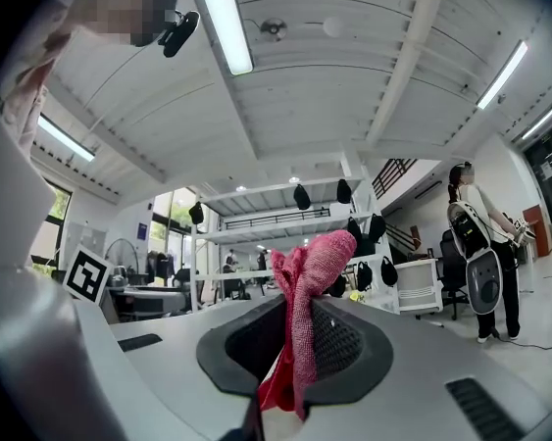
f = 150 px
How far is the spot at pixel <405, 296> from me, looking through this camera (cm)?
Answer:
Close to 99.7 centimetres.
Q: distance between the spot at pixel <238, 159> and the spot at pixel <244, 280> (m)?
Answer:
About 2.231 metres apart.
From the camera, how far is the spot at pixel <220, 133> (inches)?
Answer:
Roughly 78.5 inches.
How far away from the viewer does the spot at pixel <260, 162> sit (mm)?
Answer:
Close to 2351 millimetres.
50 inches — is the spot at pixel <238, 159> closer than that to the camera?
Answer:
no
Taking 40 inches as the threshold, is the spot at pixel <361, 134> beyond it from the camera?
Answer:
yes
